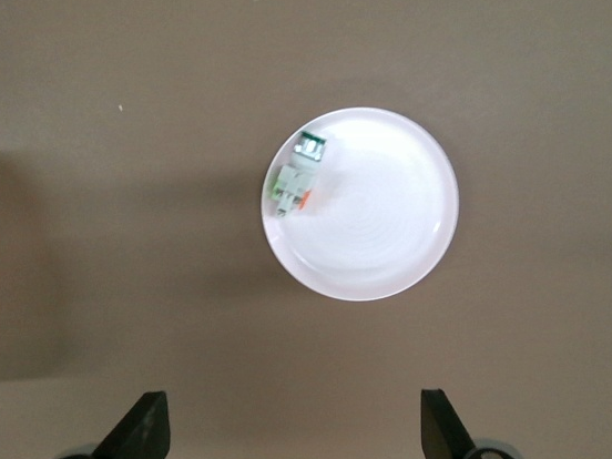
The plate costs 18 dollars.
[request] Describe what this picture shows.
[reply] A round white plate holding a small pale-green and white object with an orange part sits on a plain brownish surface, with two dark gripper fingers at the bottom edge.
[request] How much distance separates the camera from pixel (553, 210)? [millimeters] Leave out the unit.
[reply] 406
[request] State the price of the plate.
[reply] 18 dollars
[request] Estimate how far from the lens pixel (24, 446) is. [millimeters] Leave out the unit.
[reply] 526
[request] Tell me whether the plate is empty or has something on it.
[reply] The plate has one small object on it, near its left edge.
